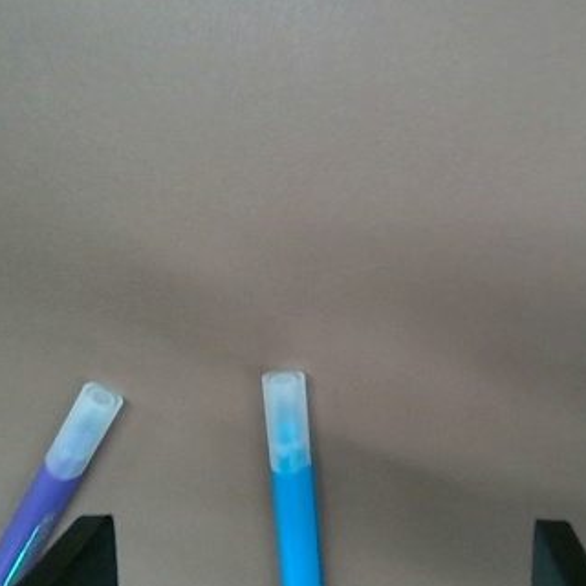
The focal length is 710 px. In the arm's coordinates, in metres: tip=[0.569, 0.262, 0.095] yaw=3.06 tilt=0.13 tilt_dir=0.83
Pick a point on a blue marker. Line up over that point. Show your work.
Blue marker: pixel (284, 387)
Where the gripper would land: (368, 384)
Error right in the picture ≈ -0.030 m
Error up in the picture ≈ 0.001 m
Picture right, in the arm's axes = (cos(yaw), sin(yaw)) = (cos(3.06), sin(3.06)) = (-0.997, 0.082)
Picture up, in the arm's axes = (-sin(yaw), cos(yaw)) = (-0.082, -0.997)
Move = error right × picture right + error up × picture up = -0.030 × (-0.997, 0.082) + 0.001 × (-0.082, -0.997) = (0.030, -0.003) m
New position = tip + move = (0.569, 0.262) + (0.030, -0.003) = (0.599, 0.259) m
Distance to move = √(0.030² + (-0.003)²) = 0.030 m
Lined up to begin with (within 0.02 m)? 0.030 ≥ 0.02, so no
